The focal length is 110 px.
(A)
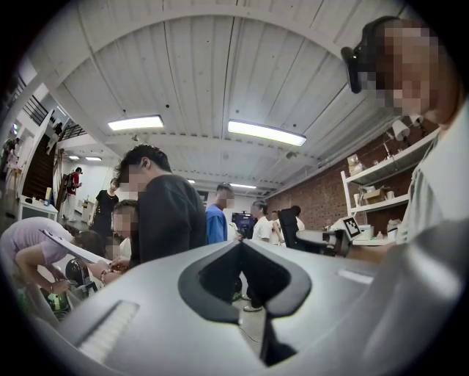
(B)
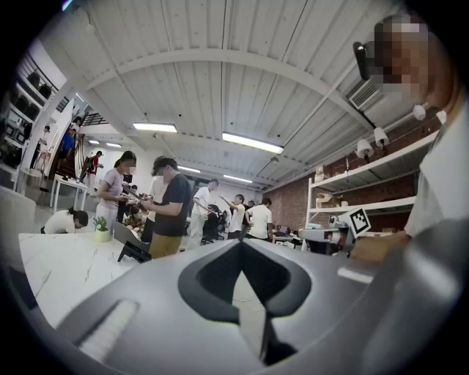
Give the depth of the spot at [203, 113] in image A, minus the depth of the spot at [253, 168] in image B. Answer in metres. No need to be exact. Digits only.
-2.5

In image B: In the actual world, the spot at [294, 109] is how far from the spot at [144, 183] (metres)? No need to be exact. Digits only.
5.0

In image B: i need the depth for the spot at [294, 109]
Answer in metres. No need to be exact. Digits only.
1.4

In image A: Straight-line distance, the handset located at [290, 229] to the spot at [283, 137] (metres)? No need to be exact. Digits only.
1.6

